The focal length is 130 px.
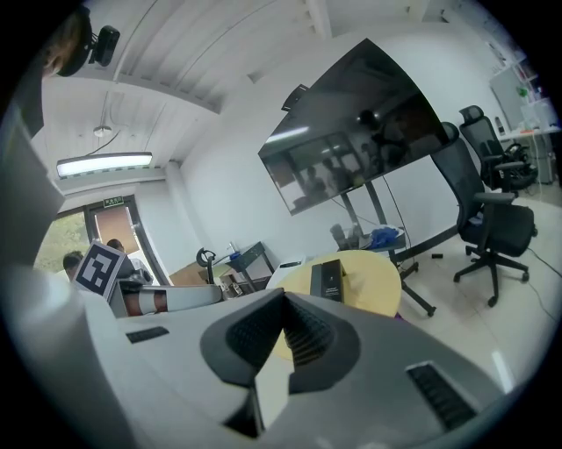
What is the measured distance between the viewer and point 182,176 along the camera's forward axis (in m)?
1.942

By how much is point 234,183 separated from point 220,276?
1348 mm

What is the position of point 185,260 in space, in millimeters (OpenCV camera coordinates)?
(-1577, 599, 1846)

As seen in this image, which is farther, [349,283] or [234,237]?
[234,237]

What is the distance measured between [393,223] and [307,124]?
45.61 inches

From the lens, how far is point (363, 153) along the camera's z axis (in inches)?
23.13

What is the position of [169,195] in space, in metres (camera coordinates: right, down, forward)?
(-2.003, -0.507, 1.921)

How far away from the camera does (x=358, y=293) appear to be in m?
0.359

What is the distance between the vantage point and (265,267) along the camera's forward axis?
1.681m

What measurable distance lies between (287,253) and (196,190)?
5.643ft

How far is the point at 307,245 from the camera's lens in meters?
1.421

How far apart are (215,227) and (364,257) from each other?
6.396 ft

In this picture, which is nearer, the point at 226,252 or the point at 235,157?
the point at 235,157

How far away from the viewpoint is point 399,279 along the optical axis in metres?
0.304

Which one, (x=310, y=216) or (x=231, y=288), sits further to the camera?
(x=231, y=288)

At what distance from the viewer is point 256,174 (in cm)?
141.1

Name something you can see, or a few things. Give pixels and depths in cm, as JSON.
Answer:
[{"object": "telephone", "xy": [330, 279], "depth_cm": 40.9}]

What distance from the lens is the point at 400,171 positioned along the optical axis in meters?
0.912
